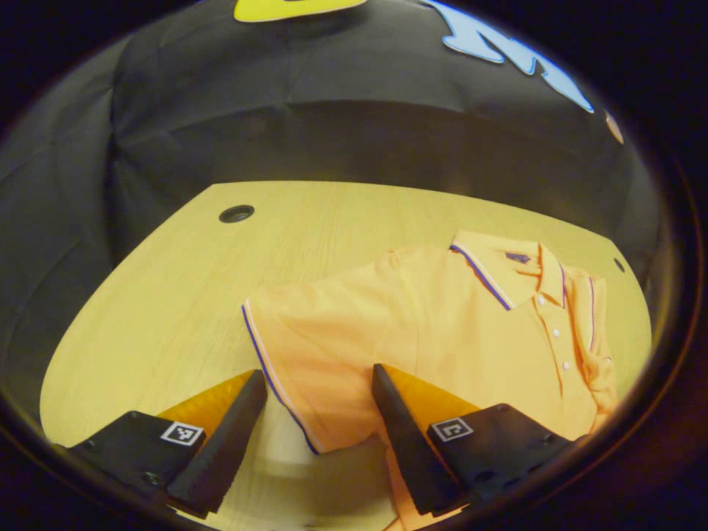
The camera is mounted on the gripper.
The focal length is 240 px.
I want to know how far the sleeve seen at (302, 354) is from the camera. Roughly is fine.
~15 cm.

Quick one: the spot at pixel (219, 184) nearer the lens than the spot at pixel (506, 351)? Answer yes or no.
No.

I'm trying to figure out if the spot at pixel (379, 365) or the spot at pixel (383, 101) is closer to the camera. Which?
The spot at pixel (379, 365).

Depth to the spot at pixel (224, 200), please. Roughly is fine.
~36 cm.

